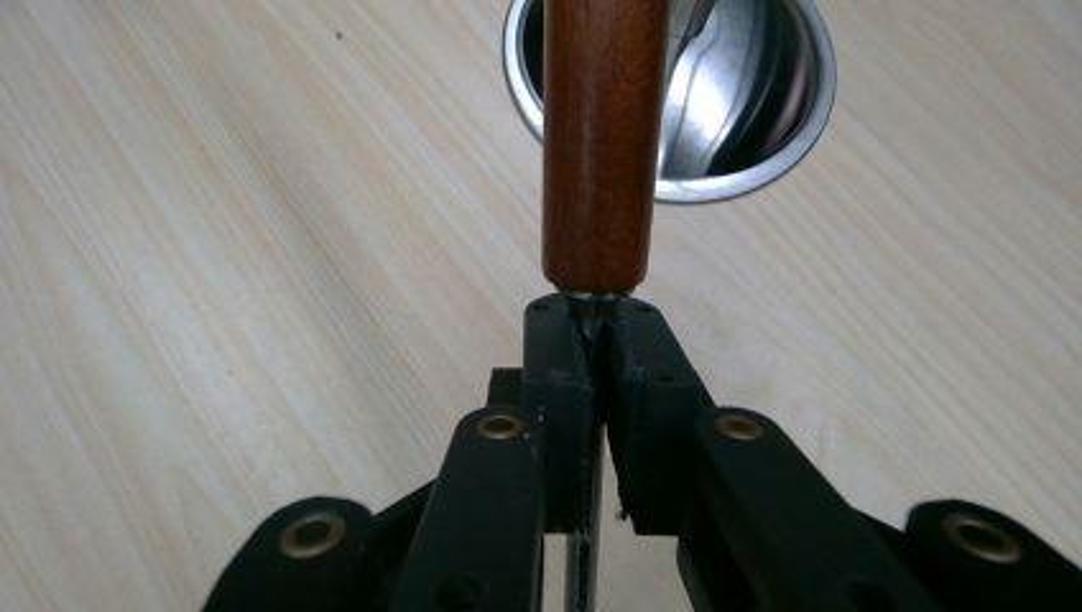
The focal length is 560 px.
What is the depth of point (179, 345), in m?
0.203
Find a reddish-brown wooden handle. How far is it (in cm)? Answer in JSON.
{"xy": [606, 34], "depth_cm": 7.8}
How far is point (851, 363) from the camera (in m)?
0.211
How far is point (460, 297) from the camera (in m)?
0.212
